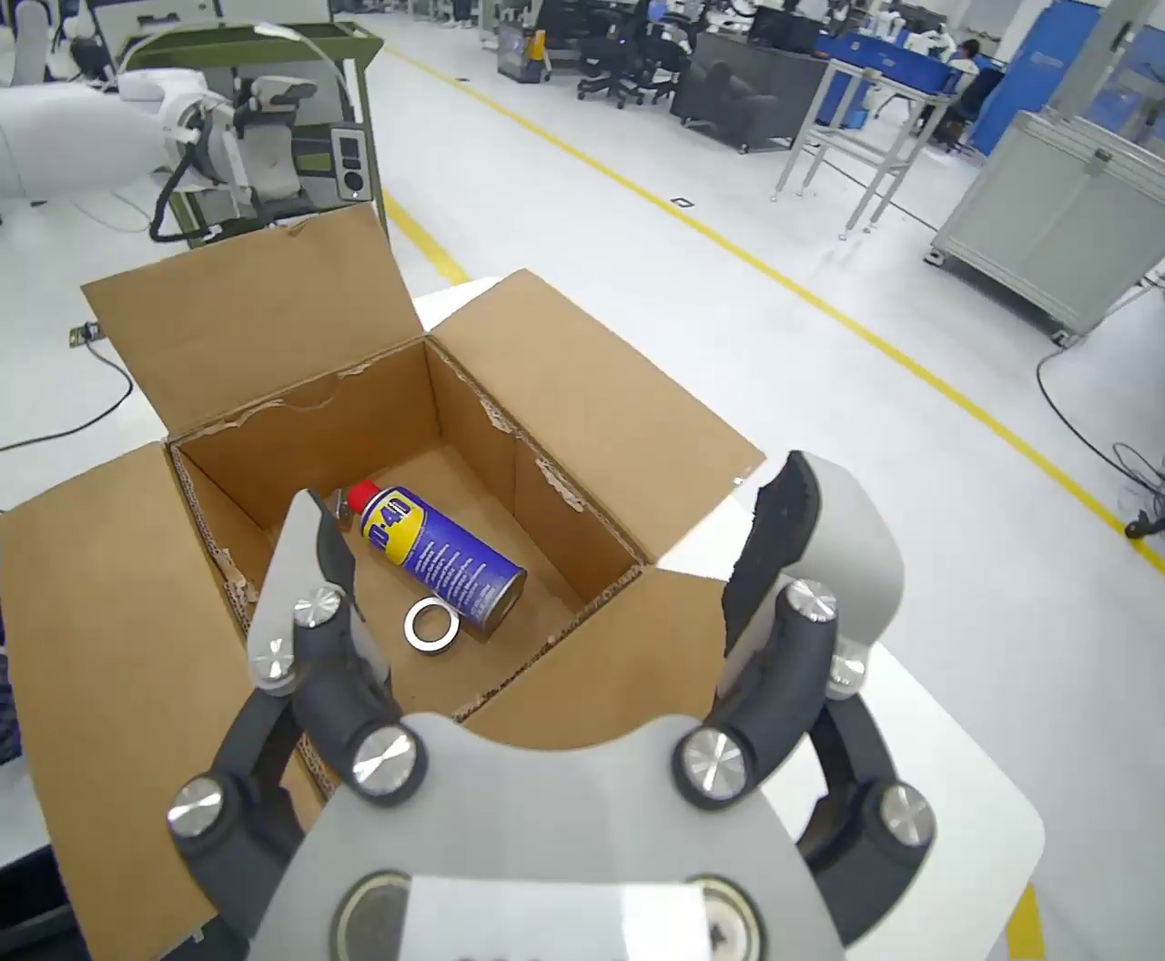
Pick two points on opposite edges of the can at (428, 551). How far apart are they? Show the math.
Real span ~ 6.3 cm
Opposite edges: (412, 576), (451, 518)
Apparent span = sqrt((451 - 412)**2 + (576 - 518)**2) = 70 px
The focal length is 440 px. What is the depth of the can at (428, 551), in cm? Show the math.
Depth = focal length * real span / apparent span = 440 * 6.3 / 70 = 39.6 cm
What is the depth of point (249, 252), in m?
0.347
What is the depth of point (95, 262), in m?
1.547
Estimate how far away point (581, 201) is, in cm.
235.0
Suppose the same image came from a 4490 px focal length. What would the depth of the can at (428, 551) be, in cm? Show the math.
Depth = focal length * real span / apparent span = 4490 * 6.3 / 70 = 404.1 cm
